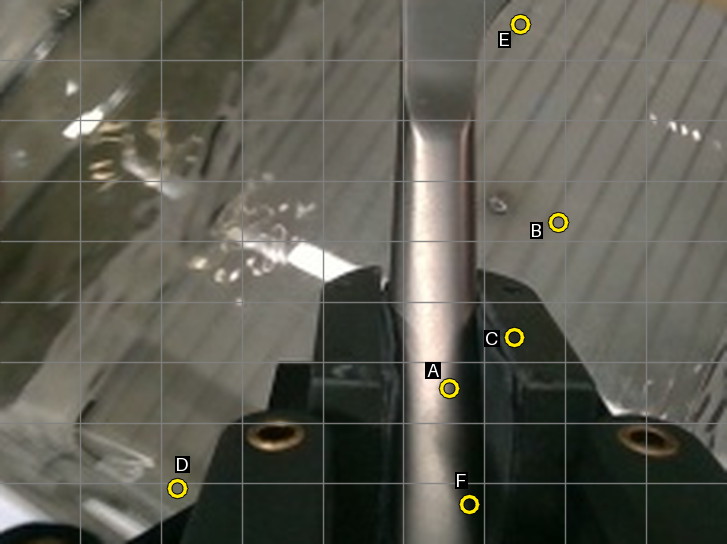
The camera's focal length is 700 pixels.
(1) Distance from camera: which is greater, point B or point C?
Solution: point B
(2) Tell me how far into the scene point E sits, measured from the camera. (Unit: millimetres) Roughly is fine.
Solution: roughly 241 mm
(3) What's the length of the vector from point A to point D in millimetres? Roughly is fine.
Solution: roughly 127 mm
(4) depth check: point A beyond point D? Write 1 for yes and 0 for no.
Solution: 0
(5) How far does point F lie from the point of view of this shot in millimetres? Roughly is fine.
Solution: roughly 84 mm
